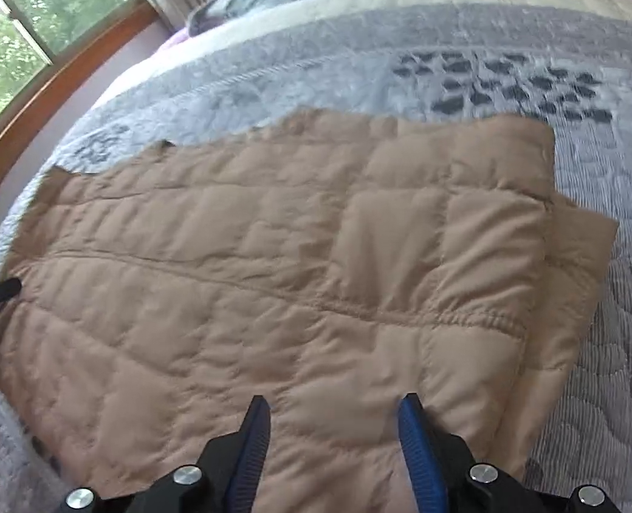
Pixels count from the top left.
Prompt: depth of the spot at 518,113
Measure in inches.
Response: I'd estimate 8.9 inches.

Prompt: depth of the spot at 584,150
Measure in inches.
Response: I'd estimate 7.4 inches.

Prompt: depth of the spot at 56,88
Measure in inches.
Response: I'd estimate 47.3 inches.

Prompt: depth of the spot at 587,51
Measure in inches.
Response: I'd estimate 9.7 inches.

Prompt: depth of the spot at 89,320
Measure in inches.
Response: I'd estimate 7.8 inches.

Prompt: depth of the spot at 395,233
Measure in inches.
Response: I'd estimate 6.0 inches.

